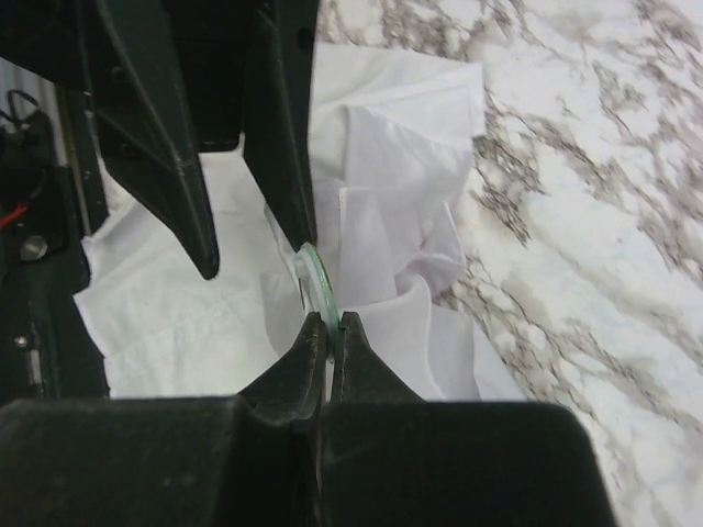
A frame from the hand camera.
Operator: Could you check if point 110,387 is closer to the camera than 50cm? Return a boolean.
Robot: True
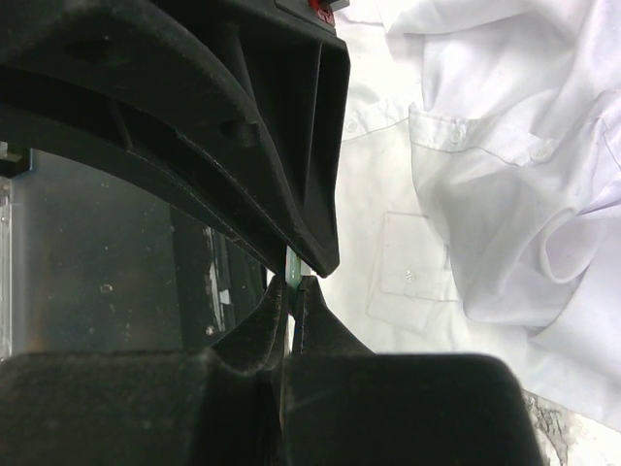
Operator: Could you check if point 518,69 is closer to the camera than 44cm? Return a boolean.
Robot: True
